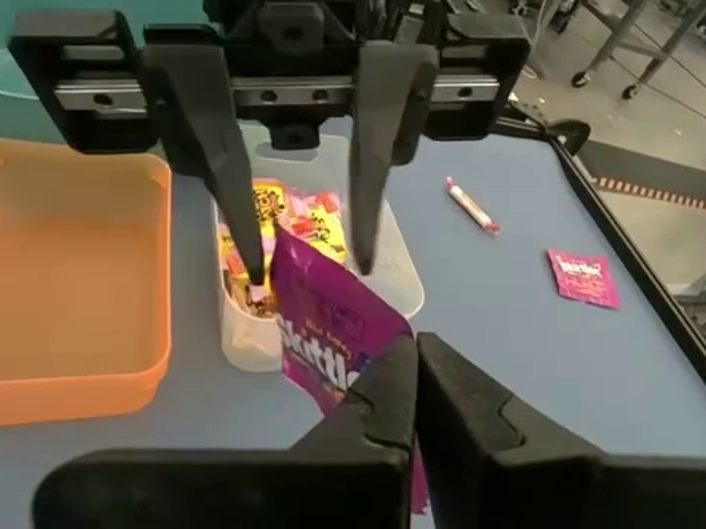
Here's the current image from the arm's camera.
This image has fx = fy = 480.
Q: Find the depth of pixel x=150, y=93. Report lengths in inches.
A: 6.4 inches
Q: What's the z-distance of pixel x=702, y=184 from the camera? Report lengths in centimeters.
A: 313.6 centimeters
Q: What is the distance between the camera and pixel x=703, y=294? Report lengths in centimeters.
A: 216.5 centimeters
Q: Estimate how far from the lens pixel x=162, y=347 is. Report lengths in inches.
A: 11.0 inches
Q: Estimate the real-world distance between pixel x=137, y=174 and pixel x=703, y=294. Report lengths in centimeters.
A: 256.9 centimeters
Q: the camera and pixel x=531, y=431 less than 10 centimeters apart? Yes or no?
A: yes
